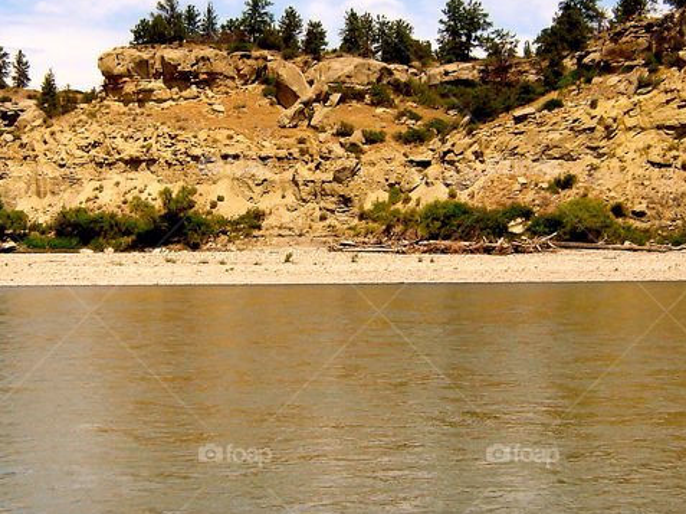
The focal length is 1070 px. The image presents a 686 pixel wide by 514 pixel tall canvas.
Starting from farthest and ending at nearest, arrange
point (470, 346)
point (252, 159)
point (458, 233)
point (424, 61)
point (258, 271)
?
point (424, 61)
point (252, 159)
point (458, 233)
point (258, 271)
point (470, 346)

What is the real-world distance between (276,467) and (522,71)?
6236 cm

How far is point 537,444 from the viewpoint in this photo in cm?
1174

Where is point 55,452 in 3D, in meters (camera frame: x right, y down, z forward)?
(-2.99, 2.05, 10.86)

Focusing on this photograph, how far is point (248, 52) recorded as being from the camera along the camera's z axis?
221ft

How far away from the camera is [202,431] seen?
1208 centimetres

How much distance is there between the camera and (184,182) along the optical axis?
2048 inches

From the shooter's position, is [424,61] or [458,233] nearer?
[458,233]

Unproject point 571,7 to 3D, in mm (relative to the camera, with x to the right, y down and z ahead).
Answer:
(14584, -16069, 71217)

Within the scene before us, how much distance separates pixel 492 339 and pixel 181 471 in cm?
1075

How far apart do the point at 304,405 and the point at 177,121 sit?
47.3 metres

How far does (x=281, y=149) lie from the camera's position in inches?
2163

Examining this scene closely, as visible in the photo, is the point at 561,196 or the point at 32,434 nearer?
the point at 32,434

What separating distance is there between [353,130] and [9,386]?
44800 mm

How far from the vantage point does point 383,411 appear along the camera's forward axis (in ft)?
44.0

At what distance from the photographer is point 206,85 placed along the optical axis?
6494 cm

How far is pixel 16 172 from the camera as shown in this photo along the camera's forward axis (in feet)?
172

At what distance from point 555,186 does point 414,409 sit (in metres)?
35.1

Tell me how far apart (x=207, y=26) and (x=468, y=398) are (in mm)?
64665

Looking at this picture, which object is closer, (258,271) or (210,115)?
(258,271)

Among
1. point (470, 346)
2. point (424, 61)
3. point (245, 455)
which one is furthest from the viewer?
point (424, 61)

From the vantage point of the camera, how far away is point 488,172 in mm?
49246

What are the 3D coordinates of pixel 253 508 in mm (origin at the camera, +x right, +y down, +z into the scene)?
(-763, 2147, 9075)
